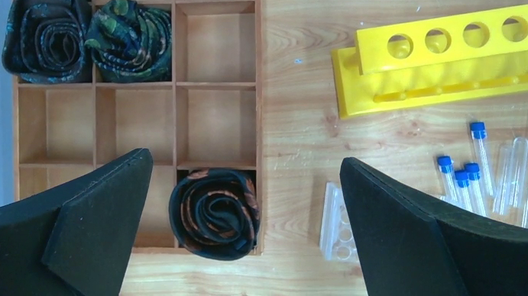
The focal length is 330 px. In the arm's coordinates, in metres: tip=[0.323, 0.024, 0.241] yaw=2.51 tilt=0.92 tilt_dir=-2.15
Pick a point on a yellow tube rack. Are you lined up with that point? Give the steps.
Yellow tube rack: at (513, 72)
Spot straight below the gripper: (258, 143)
Offset right in the picture ≈ 0.265 m
Offset up in the picture ≈ 0.080 m
Picture right, in the arm's axes = (cos(yaw), sin(yaw)) = (cos(2.51), sin(2.51)) = (-0.807, 0.590)
Picture up, in the arm's axes = (-sin(yaw), cos(yaw)) = (-0.590, -0.807)
Move = offset right · picture right + offset up · picture up = 0.265 · (-0.807, 0.590) + 0.080 · (-0.590, -0.807) = (-0.261, 0.092) m
New position = tip + move = (0.323, 0.024) + (-0.261, 0.092) = (0.062, 0.116) m
Distance to move = √((-0.261)² + 0.092²) = 0.277 m
Lined up (within 0.02 m)? 0.277 ≥ 0.02, so no
